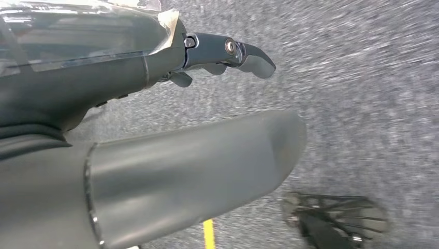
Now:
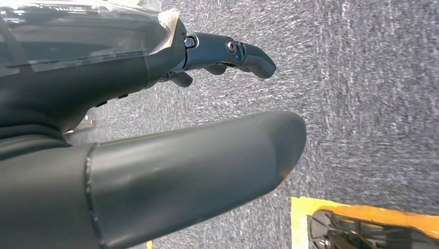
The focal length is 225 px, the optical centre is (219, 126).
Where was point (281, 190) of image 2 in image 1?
hidden
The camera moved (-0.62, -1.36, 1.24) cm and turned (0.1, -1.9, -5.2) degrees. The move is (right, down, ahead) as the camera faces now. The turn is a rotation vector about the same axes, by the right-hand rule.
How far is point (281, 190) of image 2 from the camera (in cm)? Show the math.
In image 1: hidden, so can't triangulate
Estimated depth ≈ 62.9 cm
